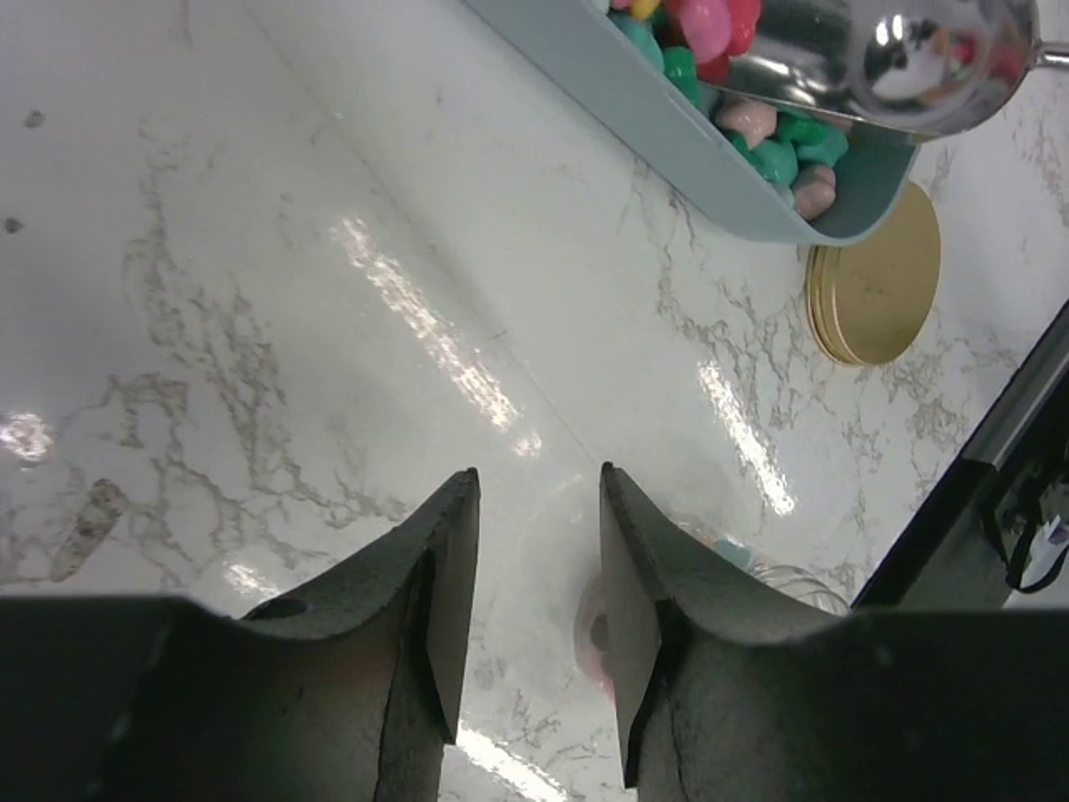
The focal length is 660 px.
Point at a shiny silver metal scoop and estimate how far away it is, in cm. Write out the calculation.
Pixel: (922, 71)
Endpoints: (730, 71), (1028, 71)
Apparent span = 1028 - 730 = 298 px
Real span ≈ 8.5 cm
Distance from the camera = focal length × real span / apparent span = 660 × 8.5 / 298 = 18.8 cm
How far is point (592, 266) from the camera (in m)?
0.22
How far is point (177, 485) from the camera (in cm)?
16.7
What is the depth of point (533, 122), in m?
0.20
